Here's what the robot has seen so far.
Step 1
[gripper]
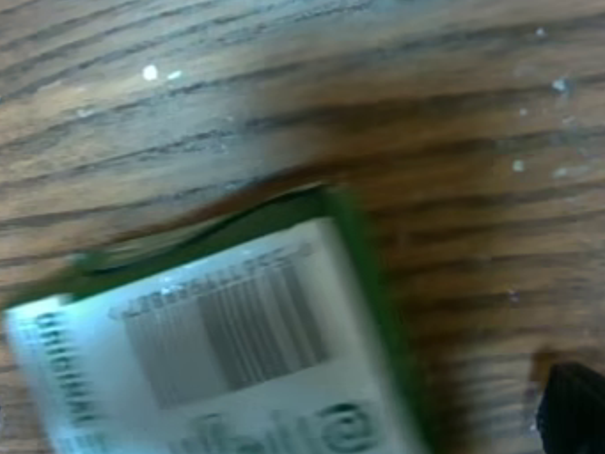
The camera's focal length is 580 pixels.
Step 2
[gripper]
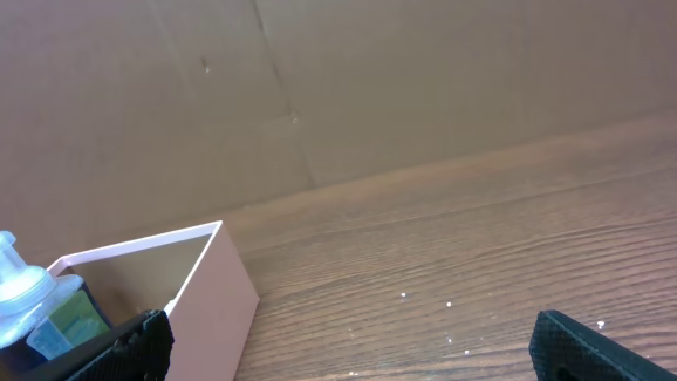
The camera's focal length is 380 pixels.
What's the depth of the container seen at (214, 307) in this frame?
0.327 m, roughly.

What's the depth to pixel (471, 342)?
Estimated at 0.295 m.

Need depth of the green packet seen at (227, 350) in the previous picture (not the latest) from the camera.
Roughly 0.089 m.

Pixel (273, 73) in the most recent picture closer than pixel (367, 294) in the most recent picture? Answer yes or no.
no

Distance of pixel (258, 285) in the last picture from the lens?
About 0.440 m from the camera.

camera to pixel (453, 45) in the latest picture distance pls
Approximately 0.533 m.

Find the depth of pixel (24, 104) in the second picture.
0.601 m.

